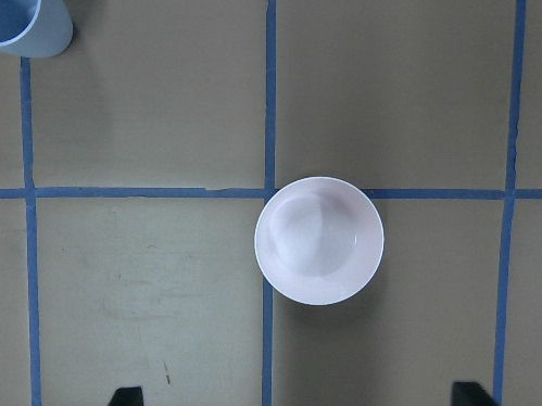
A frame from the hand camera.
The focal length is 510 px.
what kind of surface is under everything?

it's a flat, scuffed greyish-tan surface marked into a grid with blue lines.

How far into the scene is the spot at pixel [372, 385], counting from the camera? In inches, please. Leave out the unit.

21.0

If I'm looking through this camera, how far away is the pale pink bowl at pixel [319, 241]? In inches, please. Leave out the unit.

20.1

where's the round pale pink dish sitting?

it's on top of a spot where two of the blue lines cross, covering part of them.

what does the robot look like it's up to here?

it seems to be getting ready to pick up or move some dishes, though nothing is being held yet.

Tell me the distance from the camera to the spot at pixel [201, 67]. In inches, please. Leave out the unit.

19.4

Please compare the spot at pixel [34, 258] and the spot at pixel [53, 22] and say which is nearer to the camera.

spot at pixel [53, 22]

